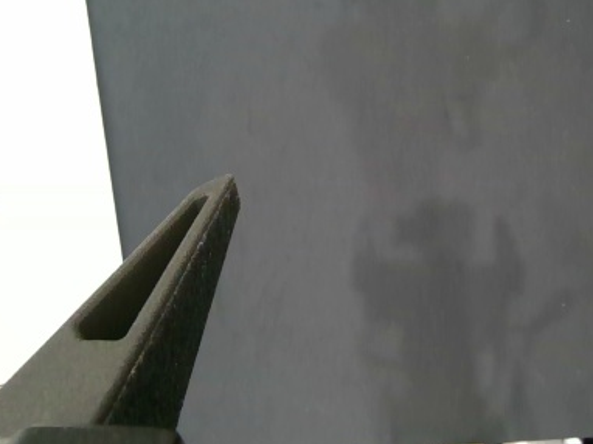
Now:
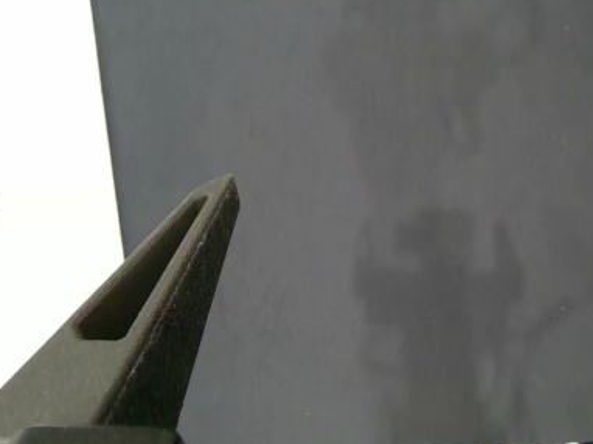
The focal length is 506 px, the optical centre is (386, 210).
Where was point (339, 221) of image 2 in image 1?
[338, 216]
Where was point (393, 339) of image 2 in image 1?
[393, 335]
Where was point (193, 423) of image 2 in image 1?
[192, 419]
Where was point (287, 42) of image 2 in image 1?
[286, 36]
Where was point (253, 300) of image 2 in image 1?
[252, 296]
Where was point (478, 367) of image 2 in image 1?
[478, 362]
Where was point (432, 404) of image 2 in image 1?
[431, 399]
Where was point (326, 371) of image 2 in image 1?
[326, 367]
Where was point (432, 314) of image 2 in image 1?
[431, 310]
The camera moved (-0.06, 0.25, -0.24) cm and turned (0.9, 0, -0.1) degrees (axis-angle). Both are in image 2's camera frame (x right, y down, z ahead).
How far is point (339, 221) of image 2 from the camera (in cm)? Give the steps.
Same point in image 1: (338, 216)
Lens distortion: small
With the camera's turn undone = (338, 216) rotated by (-0.9, 0, 0.1) degrees = (338, 224)
Parallax in y = 224 - 221 = 3 px, too small to triangulate
Depth by eye ≈ 41.3 cm
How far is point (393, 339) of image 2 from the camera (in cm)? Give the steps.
Same point in image 1: (393, 335)
Lens distortion: small
With the camera's turn undone = (393, 335) rotated by (-0.9, 0, 0.1) degrees = (393, 343)
Parallax in y = 343 - 339 = 4 px, too small to triangulate
Depth by eye ≈ 41.1 cm
